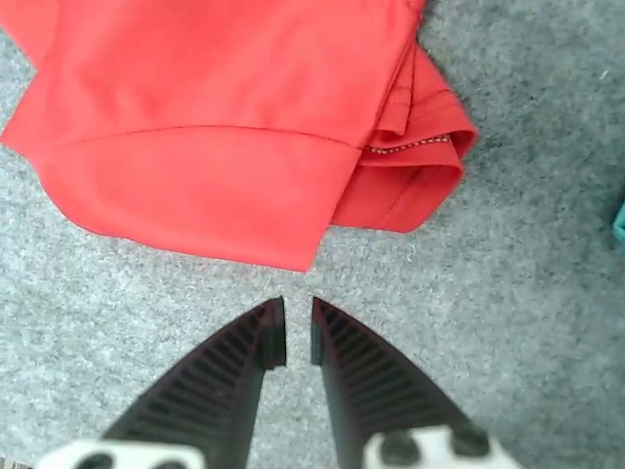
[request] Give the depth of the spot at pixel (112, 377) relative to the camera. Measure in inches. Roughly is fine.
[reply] 9 inches from the camera.
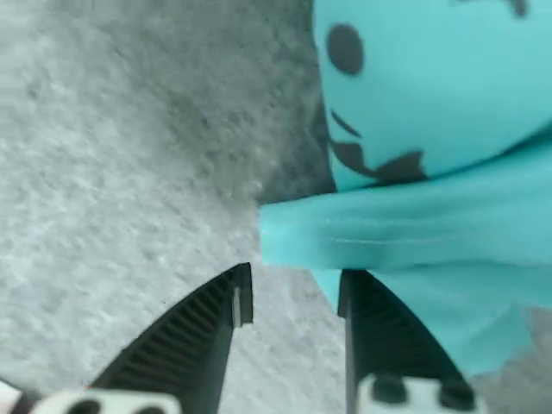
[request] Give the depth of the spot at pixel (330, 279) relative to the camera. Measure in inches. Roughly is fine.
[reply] 6 inches from the camera.
